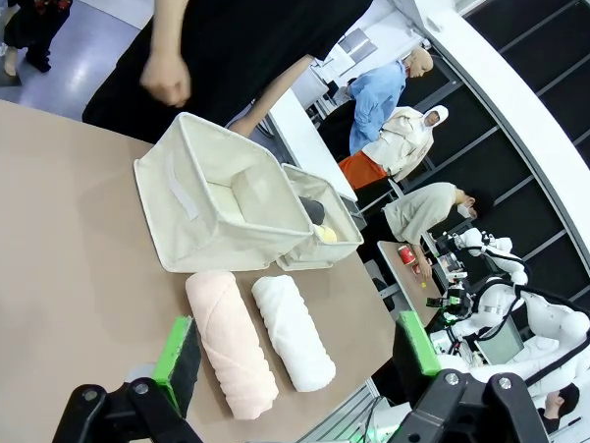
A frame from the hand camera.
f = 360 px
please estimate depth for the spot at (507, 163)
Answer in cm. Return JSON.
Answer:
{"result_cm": 367.6}
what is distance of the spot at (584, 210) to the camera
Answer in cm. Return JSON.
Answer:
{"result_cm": 306.0}
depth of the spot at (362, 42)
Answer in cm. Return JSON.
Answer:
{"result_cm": 367.8}
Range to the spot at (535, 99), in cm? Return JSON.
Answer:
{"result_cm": 329.0}
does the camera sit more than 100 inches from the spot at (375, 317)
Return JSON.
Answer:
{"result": false}
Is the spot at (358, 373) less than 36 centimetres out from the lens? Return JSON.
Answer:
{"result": false}
